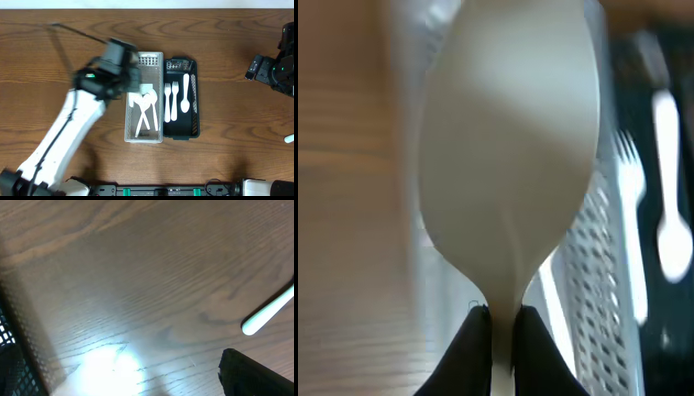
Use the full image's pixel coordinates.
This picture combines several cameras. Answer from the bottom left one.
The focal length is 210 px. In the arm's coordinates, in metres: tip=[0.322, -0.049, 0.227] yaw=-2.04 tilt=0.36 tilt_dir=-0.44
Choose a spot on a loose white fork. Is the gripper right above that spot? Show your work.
Loose white fork: at (284, 295)
Going straight down, the gripper lands at: (121, 297)
Gap right in the picture ≈ 0.251 m
Gap up in the picture ≈ 0.004 m
Picture right, in the arm's axes = (cos(yaw), sin(yaw)) = (cos(-2.04), sin(-2.04)) = (-0.452, -0.892)
Picture up, in the arm's axes = (-sin(yaw), cos(yaw)) = (0.892, -0.452)
Move = gap right × picture right + gap up × picture up = 0.251 × (-0.452, -0.892) + 0.004 × (0.892, -0.452) = (-0.110, -0.226) m
Target = tip + move = (0.322, -0.049) + (-0.110, -0.226) = (0.212, -0.275) m
Distance to move = √((-0.110)² + (-0.226)²) = 0.251 m
Lined up (within 0.02 m)? 0.251 ≥ 0.02, so no
